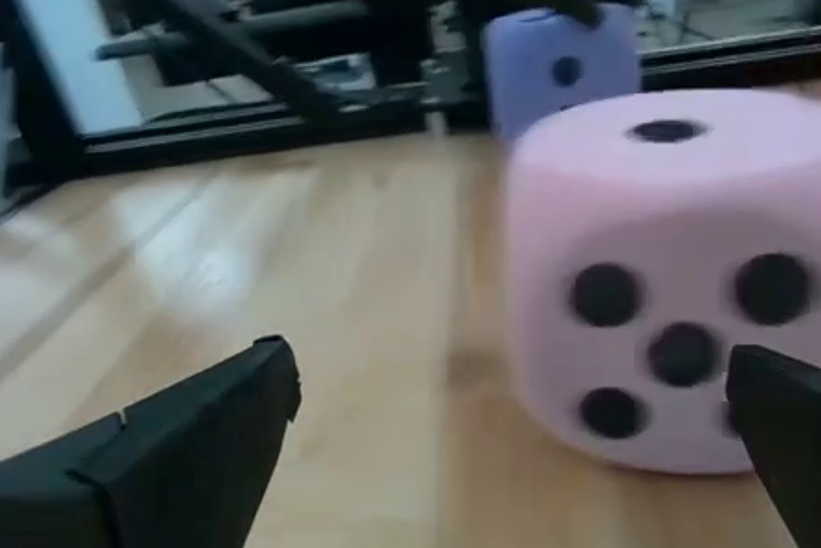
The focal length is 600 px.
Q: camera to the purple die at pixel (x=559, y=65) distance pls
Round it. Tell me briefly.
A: Depth: 13 in.
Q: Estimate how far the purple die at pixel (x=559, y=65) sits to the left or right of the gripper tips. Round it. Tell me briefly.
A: Roughly 2 in right for the purple die at pixel (x=559, y=65).
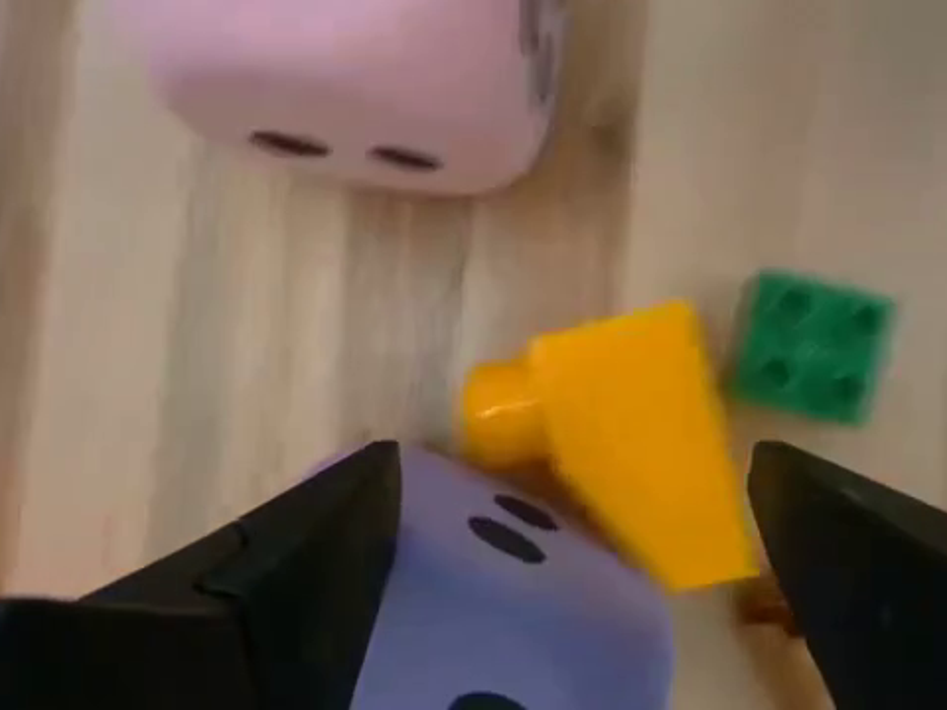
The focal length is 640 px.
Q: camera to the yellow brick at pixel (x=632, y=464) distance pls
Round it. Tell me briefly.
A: Depth: 6 in.
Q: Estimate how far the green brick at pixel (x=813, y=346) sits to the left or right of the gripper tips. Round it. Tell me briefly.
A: Roughly 2 in right for the green brick at pixel (x=813, y=346).
